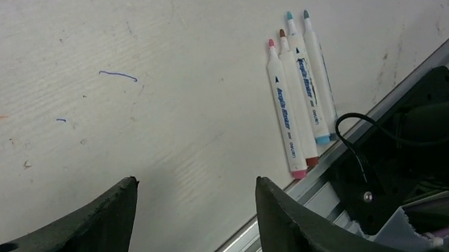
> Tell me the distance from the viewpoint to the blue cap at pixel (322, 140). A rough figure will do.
Depth: 26 cm.
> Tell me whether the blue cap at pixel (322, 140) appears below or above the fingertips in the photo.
In the photo, the blue cap at pixel (322, 140) is above the fingertips.
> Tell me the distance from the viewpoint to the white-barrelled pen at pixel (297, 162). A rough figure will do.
Depth: 25 cm.
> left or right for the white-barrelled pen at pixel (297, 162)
Confirmed: right.
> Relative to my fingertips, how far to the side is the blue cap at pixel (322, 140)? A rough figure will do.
From here, 9 cm to the right.
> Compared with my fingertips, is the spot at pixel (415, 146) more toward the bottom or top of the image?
The spot at pixel (415, 146) is nearer the top of the image than the fingertips.
